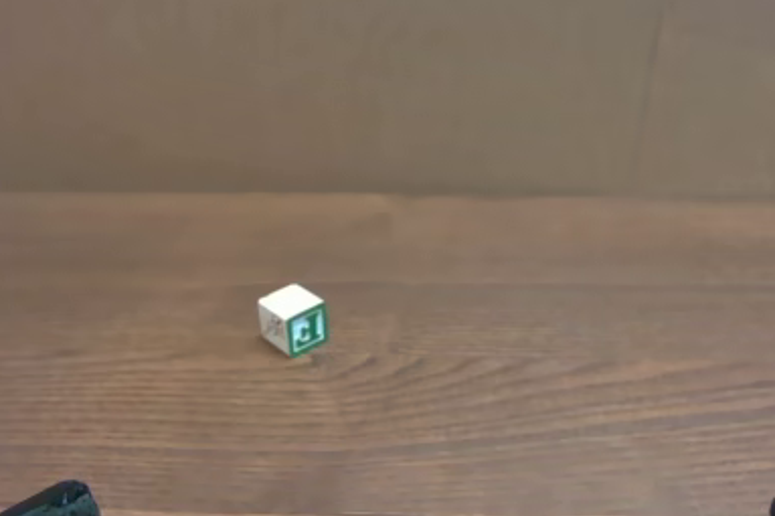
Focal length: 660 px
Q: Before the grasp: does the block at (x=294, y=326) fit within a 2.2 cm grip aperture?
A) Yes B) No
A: B) No
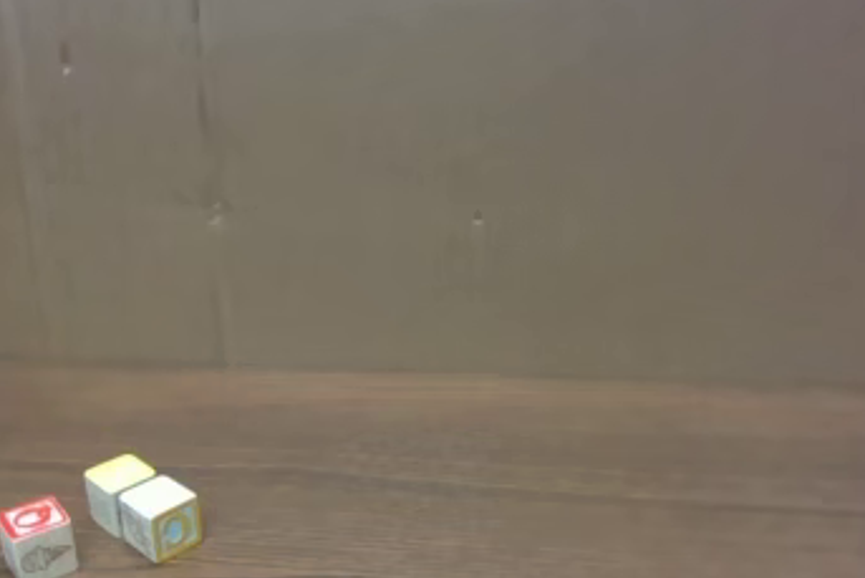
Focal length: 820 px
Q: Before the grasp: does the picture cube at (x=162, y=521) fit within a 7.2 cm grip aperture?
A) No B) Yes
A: B) Yes
